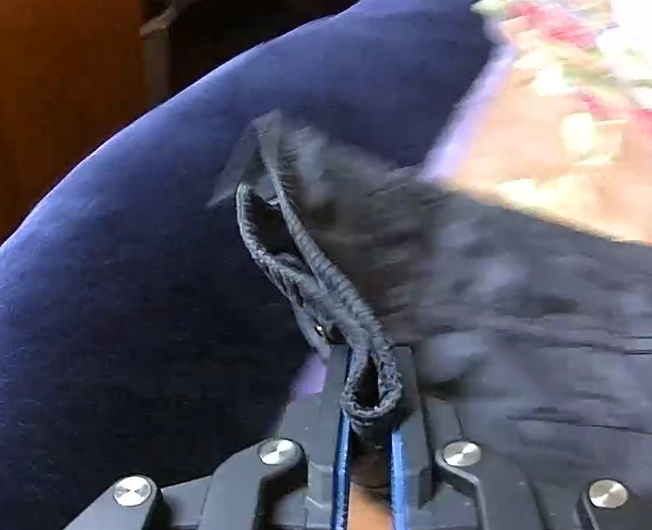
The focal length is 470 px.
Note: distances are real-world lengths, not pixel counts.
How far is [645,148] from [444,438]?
11.49 inches

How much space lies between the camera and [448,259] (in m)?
0.158

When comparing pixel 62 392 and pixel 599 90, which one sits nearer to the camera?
pixel 62 392

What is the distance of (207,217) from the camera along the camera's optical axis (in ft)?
0.459

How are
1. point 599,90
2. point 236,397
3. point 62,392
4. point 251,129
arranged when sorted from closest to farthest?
point 62,392 → point 236,397 → point 251,129 → point 599,90

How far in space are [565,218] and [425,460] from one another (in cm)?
17.0

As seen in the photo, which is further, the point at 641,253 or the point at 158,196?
the point at 641,253

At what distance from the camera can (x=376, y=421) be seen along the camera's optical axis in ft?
0.288

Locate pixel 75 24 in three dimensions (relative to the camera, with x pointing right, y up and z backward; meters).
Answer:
(-0.370, 0.339, -0.546)

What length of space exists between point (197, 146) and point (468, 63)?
0.685ft

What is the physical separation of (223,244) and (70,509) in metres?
0.086

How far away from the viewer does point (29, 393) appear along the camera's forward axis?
88 mm

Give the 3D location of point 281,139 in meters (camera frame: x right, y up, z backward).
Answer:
(-0.016, 0.044, -0.161)

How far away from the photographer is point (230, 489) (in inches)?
2.67

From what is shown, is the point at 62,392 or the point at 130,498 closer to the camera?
the point at 130,498

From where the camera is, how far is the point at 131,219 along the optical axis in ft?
0.415

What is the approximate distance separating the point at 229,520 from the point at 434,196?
5.40 inches

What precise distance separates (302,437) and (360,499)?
0.051 meters

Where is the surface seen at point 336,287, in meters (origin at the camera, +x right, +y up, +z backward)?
(0.003, -0.006, -0.121)

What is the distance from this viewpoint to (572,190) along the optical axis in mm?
219

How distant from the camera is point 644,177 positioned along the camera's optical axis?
24.1 cm

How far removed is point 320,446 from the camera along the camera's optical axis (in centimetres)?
8.2

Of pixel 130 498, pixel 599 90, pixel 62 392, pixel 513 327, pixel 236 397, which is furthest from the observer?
pixel 599 90
